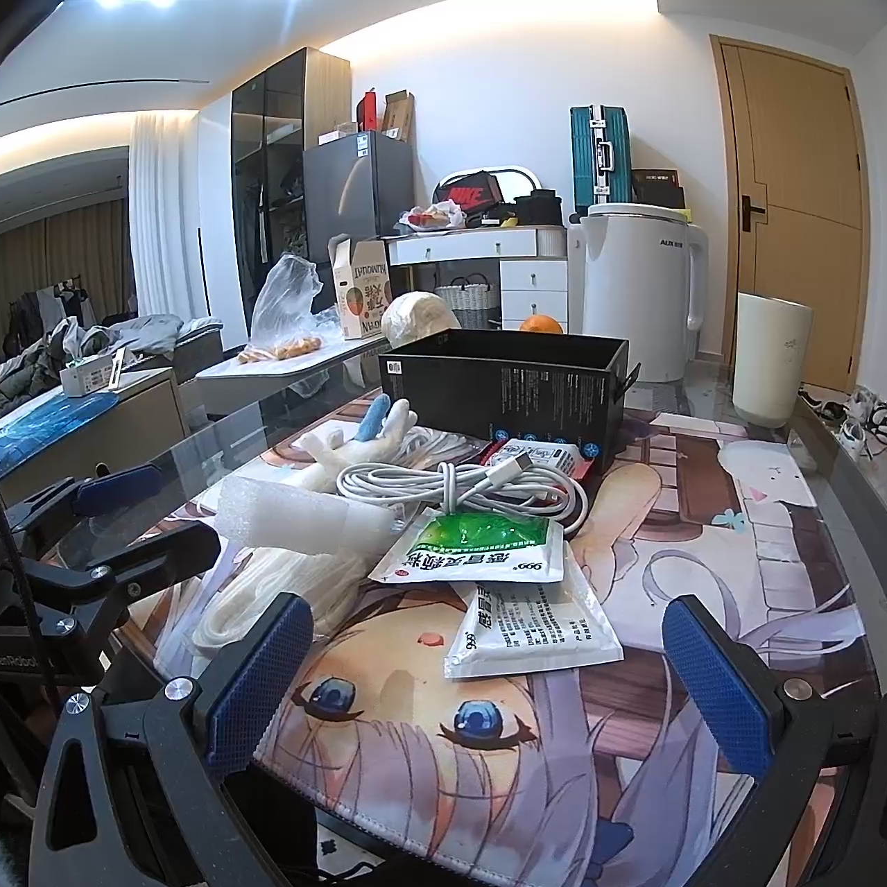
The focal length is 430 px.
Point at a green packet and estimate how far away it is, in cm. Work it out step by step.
Location: (462, 546)
Edges: (393, 545), (563, 545)
Span in pixels = 563 - 393 = 170 px
Real span: about 8.2 cm
Depth = focal length * real span / span in pixels = 430 * 8.2 / 170 = 20.7 cm
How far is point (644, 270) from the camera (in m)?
0.43
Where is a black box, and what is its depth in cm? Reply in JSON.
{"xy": [535, 386], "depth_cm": 27.4}
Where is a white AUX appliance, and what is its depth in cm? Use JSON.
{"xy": [647, 261], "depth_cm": 42.7}
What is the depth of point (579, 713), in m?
0.14
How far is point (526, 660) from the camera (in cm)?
15.1
